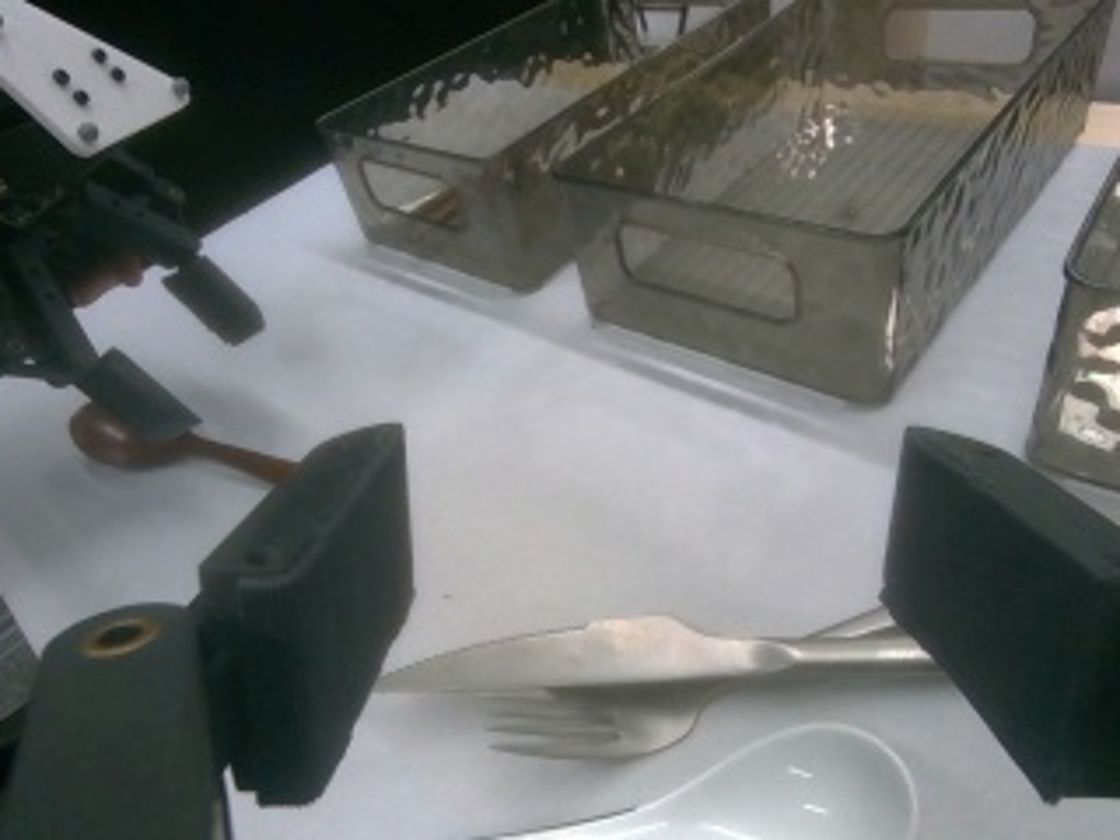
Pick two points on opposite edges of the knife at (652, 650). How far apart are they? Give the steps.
True span ≈ 1.9 cm
Edges: (651, 616), (654, 683)
Apparent span = √((654 − 651)² + (683 − 616)²) = 67 px
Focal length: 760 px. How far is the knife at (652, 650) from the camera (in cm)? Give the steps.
Distance = focal length × true span ÷ apparent span = 760 × 1.9 ÷ 67 = 21.6 cm
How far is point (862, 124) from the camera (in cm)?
45.9
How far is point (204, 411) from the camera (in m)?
0.38
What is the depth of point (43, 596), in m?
0.31
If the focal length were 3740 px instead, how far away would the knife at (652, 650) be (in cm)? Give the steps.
Distance = focal length × true span ÷ apparent span = 3740 × 1.9 ÷ 67 = 106.1 cm
